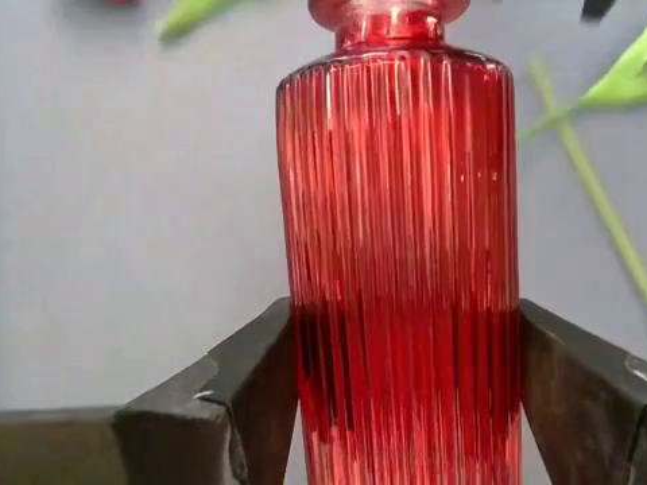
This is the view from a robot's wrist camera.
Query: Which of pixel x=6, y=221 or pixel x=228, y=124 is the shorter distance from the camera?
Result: Pixel x=6, y=221.
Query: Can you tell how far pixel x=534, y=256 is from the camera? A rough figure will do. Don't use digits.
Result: Two hundred thirty-two millimetres.
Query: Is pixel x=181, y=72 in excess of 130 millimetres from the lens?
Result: Yes.
